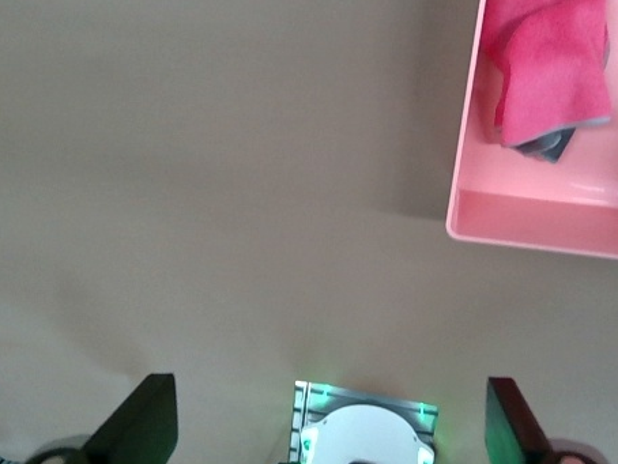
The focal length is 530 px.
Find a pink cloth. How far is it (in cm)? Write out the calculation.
Pixel: (546, 30)
Edges: (495, 63), (604, 58)
Size in the image = √((604 - 495)² + (63 - 58)²) = 109 px
True size ≈ 9.4 cm
Depth = focal length · true size / size in the image = 530 · 9.4 / 109 = 45.7 cm
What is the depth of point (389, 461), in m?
0.656
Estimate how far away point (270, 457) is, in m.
0.772
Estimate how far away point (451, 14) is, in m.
0.508
